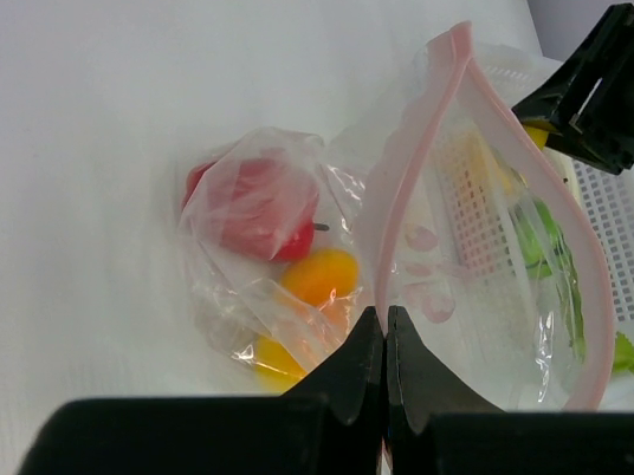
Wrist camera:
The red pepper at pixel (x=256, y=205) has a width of 9.7 centimeters.
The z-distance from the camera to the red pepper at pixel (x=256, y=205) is 34.0 centimeters.
